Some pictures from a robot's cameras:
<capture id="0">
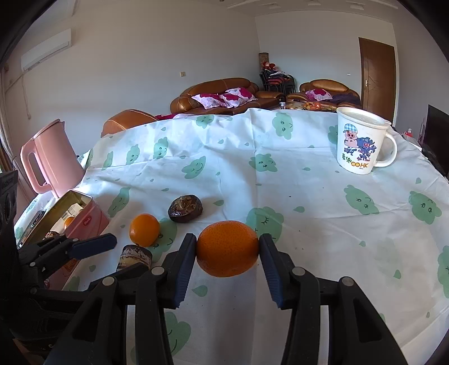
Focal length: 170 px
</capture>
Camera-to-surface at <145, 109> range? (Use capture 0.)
217 cm.
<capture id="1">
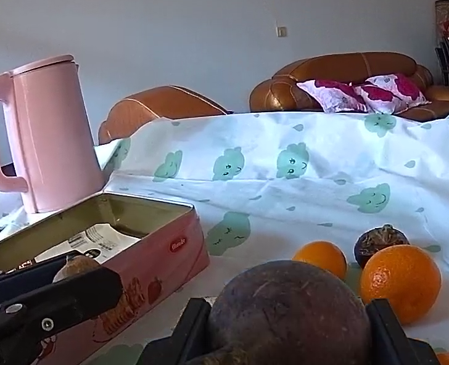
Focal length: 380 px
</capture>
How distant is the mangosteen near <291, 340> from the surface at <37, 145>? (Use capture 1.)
51 cm.
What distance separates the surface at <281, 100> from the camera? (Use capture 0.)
301 cm.
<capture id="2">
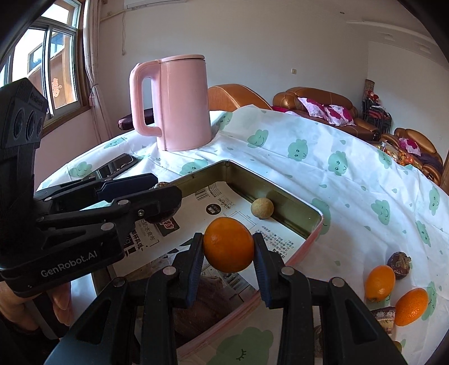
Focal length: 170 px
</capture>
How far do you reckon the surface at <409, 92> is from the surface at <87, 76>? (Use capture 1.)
253 cm.
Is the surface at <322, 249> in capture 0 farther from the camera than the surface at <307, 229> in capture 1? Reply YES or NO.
NO.
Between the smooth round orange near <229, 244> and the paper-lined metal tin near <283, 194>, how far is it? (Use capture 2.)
10 cm.
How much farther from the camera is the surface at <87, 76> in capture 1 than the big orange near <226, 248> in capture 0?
226 cm.
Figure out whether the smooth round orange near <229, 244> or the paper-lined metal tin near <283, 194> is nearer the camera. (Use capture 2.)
The smooth round orange.
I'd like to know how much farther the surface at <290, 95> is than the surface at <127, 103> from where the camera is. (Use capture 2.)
42 cm.
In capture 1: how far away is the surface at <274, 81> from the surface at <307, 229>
262 cm.
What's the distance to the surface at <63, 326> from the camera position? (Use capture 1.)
12 cm.
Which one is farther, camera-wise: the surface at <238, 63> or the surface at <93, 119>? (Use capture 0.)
The surface at <238, 63>.
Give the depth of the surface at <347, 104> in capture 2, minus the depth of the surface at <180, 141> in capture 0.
204 cm.
